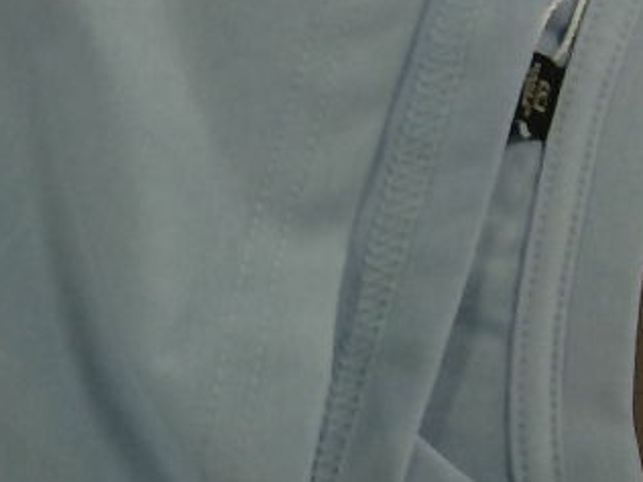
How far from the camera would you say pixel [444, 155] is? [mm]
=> 189 millimeters
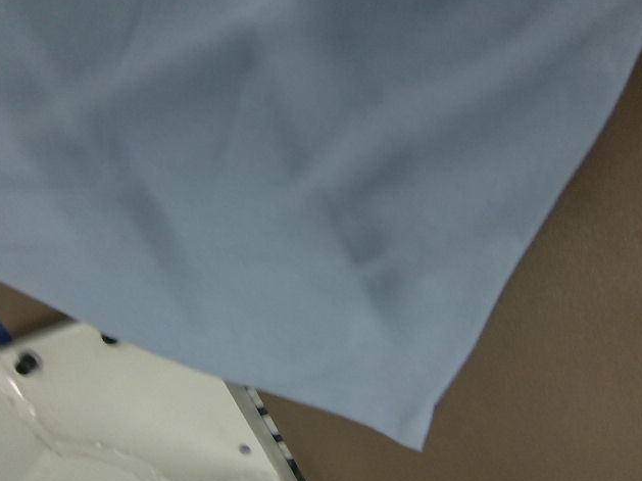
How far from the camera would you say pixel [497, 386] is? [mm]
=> 246 millimeters
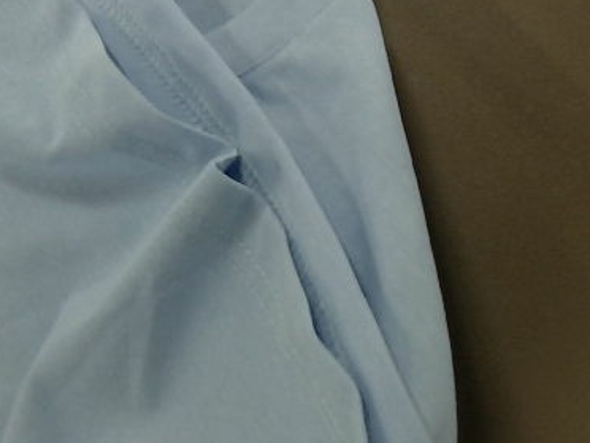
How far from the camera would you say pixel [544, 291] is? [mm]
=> 202 millimeters
